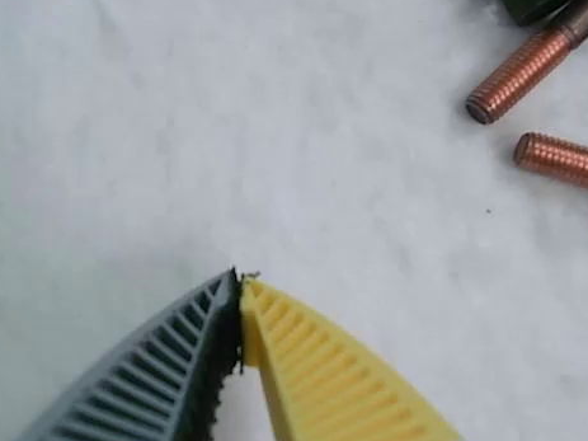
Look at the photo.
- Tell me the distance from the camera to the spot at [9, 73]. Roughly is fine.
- Roughly 17 cm from the viewpoint.
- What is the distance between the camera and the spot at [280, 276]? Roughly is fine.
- Close to 16 cm.
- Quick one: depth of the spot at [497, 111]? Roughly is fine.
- I'd estimate 15 cm.
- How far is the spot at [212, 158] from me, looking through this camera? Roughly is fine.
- The spot at [212, 158] sits about 17 cm away.
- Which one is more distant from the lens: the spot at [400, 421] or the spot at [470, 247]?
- It's the spot at [470, 247].
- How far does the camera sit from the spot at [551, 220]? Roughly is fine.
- About 16 cm from the camera.
